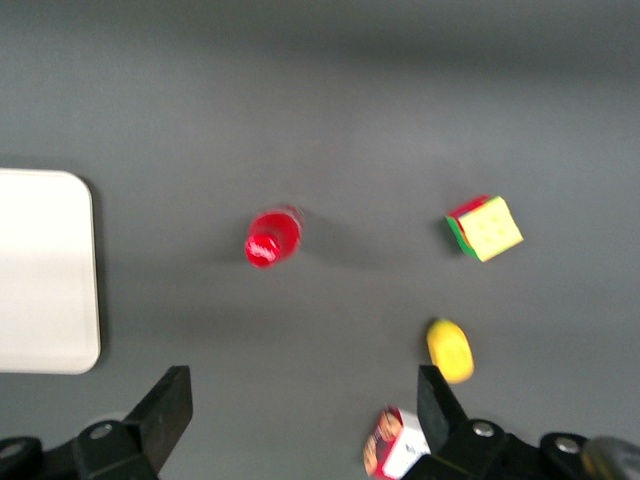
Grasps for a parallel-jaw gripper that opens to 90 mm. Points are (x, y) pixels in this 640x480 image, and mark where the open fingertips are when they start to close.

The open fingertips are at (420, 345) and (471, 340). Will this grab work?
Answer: Yes

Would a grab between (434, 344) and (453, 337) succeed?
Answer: No

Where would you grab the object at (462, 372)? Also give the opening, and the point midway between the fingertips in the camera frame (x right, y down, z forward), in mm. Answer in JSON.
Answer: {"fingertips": [[421, 354], [470, 341]], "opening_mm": 67, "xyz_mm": [162, 143, 512]}

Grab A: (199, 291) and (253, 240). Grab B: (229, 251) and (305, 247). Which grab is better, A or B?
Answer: B

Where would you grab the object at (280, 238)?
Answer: [[269, 209], [280, 274]]

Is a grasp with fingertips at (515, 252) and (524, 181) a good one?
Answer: No

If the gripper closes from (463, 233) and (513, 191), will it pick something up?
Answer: No

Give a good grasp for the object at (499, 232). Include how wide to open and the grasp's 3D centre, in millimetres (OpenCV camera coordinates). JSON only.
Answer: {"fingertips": [[472, 260], [486, 190]], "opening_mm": 88, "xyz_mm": [193, -18, 479]}

